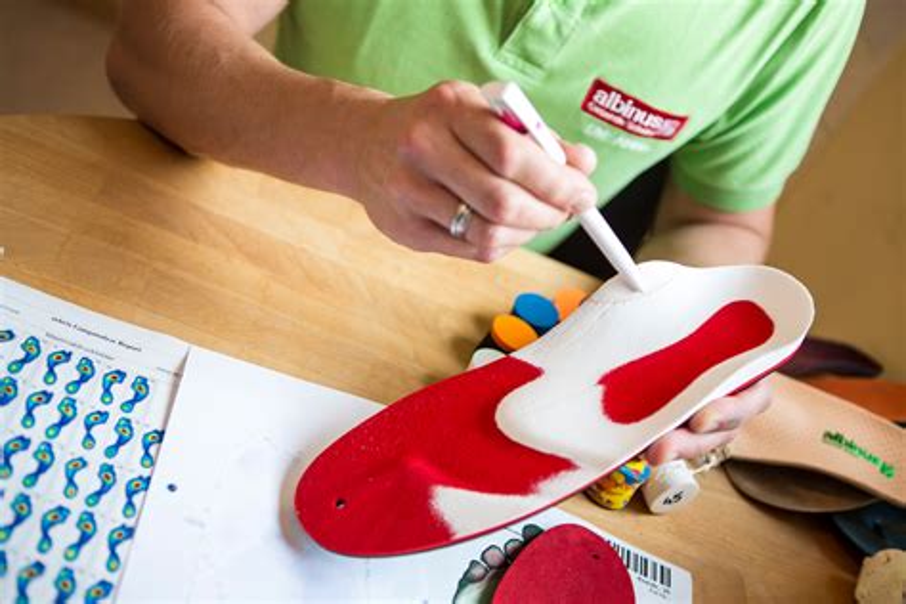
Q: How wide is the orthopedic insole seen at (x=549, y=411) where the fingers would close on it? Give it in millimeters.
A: 80
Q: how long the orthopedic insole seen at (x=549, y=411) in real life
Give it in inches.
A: 11.5
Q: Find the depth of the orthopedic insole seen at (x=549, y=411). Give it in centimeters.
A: 63.5
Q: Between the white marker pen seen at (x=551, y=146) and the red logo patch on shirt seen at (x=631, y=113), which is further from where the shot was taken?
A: red logo patch on shirt
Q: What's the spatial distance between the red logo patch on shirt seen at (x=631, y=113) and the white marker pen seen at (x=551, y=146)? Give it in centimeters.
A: 24.4
